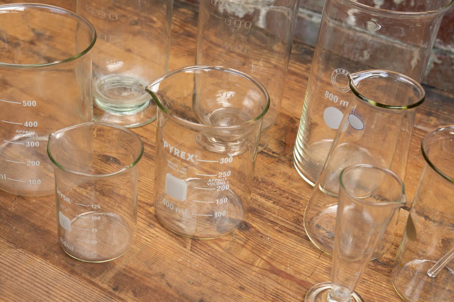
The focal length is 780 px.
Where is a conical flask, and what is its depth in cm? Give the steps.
Location: (365, 144)
Opposite edges: (319, 248), (398, 74)
Size in pixels = √((398 - 319)² + (248 - 74)²) = 191 px
Physical size ≈ 14.1 cm
Depth = focal length · physical size / size in pixels = 780 · 14.1 / 191 = 57.6 cm
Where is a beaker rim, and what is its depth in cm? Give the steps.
Location: (213, 68)
Opposite edges: (145, 88), (268, 102)
Size in pixels = √((268 - 145)² + (102 - 88)²) = 124 px
Physical size ≈ 9.1 cm
Depth = focal length · physical size / size in pixels = 780 · 9.1 / 124 = 57.2 cm
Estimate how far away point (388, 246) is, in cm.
59.5
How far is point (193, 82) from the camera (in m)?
0.618
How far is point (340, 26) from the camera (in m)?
0.598
